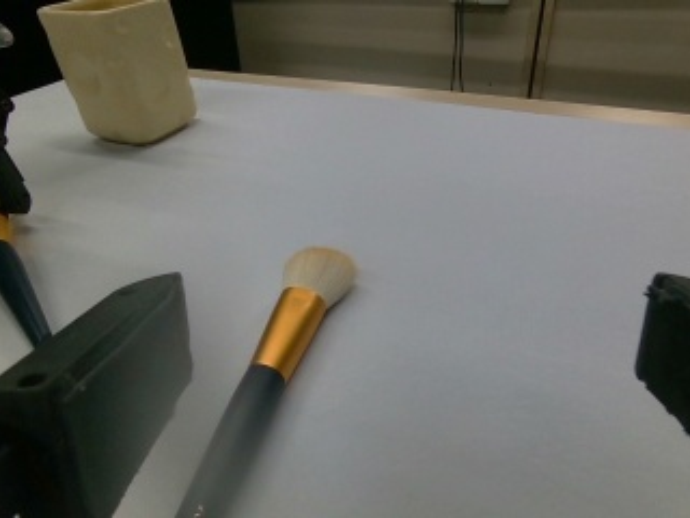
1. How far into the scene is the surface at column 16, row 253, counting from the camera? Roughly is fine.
28 centimeters
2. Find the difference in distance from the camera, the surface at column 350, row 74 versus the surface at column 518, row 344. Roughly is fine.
142 centimeters
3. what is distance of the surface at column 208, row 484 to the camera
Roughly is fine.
16 centimeters
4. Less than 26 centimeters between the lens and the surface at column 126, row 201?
no
